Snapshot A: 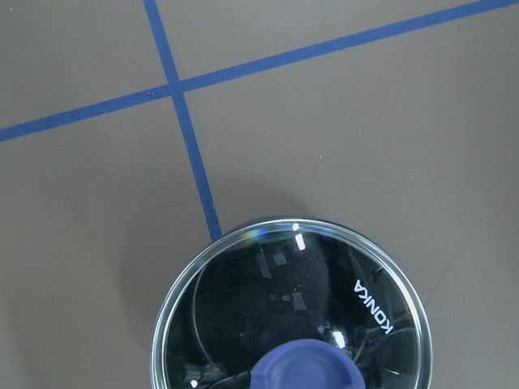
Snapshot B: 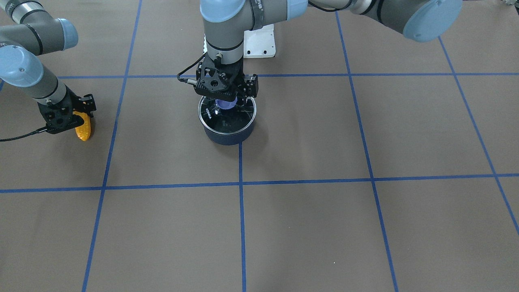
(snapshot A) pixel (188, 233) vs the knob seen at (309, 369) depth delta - 5 in
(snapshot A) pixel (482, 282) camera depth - 13 in
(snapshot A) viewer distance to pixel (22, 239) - 12 in
